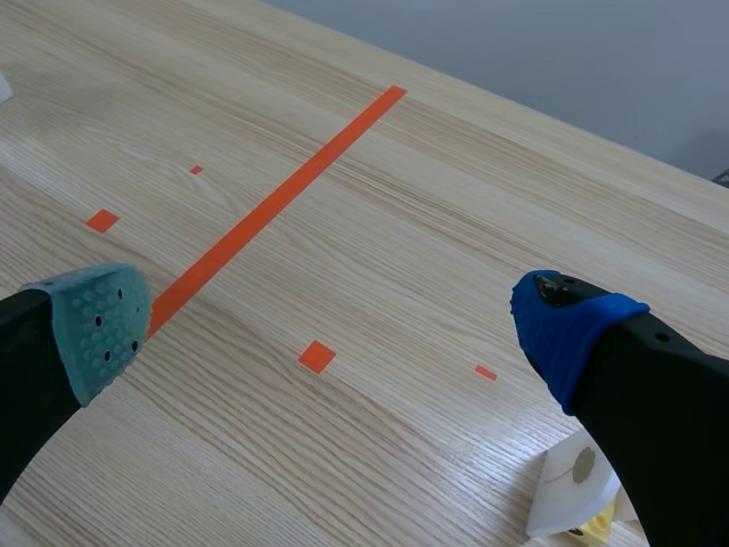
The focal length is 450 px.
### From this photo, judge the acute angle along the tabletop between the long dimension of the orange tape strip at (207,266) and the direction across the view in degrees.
58°

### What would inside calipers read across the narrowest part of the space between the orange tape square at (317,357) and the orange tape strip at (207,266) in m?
0.095 meters

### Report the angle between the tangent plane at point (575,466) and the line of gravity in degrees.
2°

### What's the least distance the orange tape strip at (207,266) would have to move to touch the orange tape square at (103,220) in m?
0.081 meters

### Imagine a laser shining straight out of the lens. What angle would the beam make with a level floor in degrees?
55°

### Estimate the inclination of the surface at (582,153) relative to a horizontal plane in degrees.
0°

